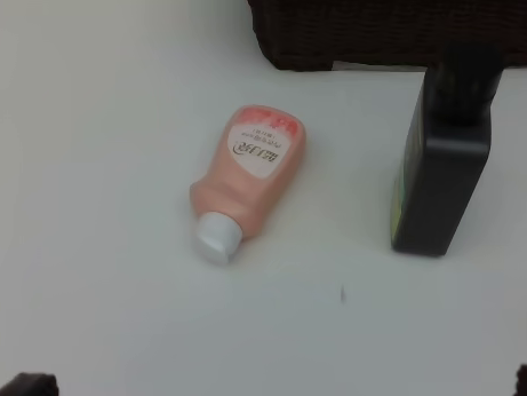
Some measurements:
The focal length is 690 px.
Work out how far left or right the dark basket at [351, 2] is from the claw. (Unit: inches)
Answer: Approximately 2.2 inches to the right.
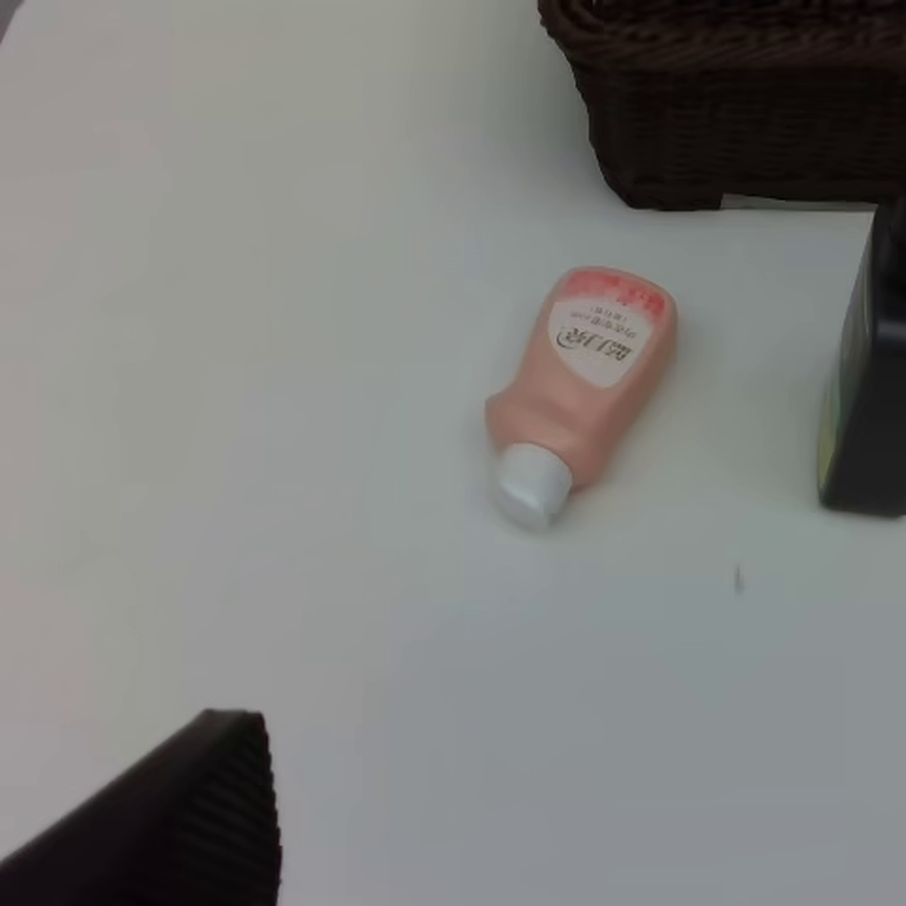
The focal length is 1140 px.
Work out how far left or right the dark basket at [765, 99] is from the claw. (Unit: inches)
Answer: Approximately 2.4 inches to the right.
